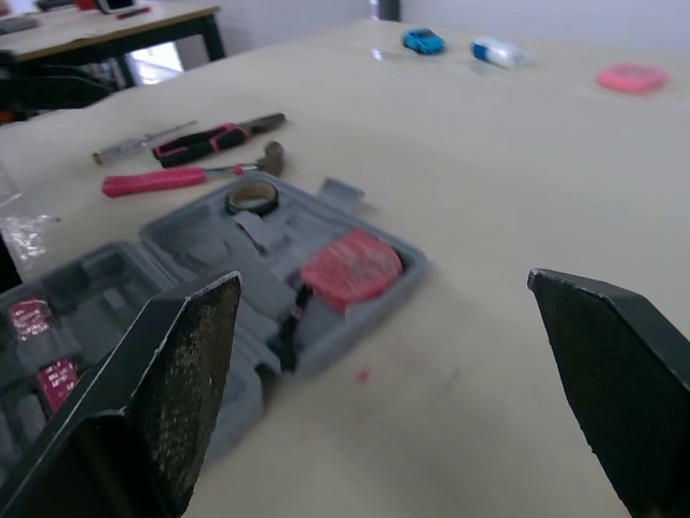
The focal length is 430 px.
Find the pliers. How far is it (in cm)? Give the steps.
Location: (195, 146)
Opposite edges: (157, 159), (284, 116)
Size in pixels = sqrt((284 - 157)^2 + (159 - 116)^2) = 134 px
True size ≈ 15.4 cm
Depth = focal length * true size / size in pixels = 430 * 15.4 / 134 = 49.4 cm
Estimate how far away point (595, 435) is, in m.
0.077
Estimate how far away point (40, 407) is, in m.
0.219
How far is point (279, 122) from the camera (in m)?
0.514
